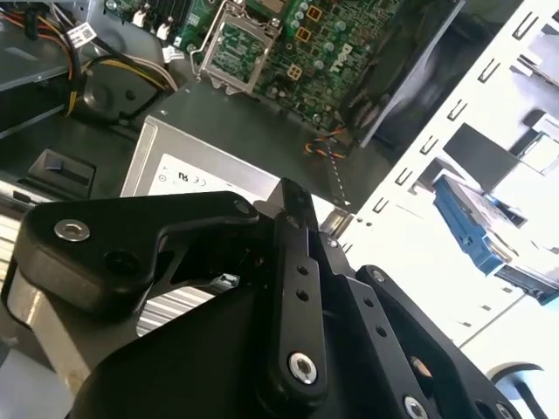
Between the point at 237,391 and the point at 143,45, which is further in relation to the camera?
the point at 143,45

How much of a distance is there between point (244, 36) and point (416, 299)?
40.8 cm

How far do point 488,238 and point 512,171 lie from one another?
67 millimetres

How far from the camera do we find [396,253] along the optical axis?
17.64 inches

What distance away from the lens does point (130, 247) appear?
0.074 metres

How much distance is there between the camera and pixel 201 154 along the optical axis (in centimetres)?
21.1

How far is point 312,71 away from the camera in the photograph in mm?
316

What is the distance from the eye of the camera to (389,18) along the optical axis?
29.7cm

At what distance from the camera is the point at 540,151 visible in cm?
35.3

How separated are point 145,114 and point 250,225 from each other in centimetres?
29.5

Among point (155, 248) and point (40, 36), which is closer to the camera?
point (155, 248)

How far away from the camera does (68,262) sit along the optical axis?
2.52 inches

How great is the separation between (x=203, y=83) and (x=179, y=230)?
24.2cm

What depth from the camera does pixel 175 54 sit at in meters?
0.318

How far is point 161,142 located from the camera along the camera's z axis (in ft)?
0.681

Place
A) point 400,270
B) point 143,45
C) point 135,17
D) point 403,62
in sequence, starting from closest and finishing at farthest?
point 403,62 < point 135,17 < point 143,45 < point 400,270

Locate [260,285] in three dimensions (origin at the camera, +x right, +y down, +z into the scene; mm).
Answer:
(-5, 21, 92)

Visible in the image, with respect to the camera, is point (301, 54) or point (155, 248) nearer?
point (155, 248)

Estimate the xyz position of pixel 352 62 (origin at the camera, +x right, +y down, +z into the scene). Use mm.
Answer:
(67, -135, 316)

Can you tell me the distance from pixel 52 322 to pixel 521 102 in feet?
1.354

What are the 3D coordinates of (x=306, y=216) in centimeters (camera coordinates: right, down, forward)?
(1.0, 0.3, 12.7)

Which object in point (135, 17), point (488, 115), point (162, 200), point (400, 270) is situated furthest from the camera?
point (400, 270)

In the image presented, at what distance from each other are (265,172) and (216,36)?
15.0 cm
